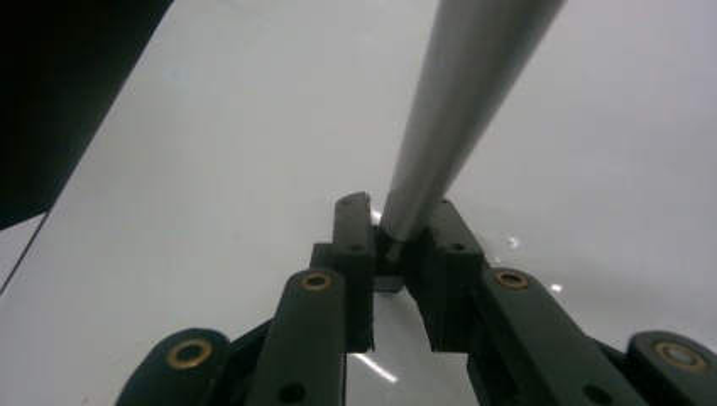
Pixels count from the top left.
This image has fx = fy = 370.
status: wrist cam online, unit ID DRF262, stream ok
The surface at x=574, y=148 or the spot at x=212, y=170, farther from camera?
spot at x=212, y=170
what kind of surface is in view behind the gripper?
It's a glossy, whitish surface with some light reflections.
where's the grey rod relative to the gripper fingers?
between the two fingertips
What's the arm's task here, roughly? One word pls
Grasping
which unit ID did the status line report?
The unit ID reported is DRF262.
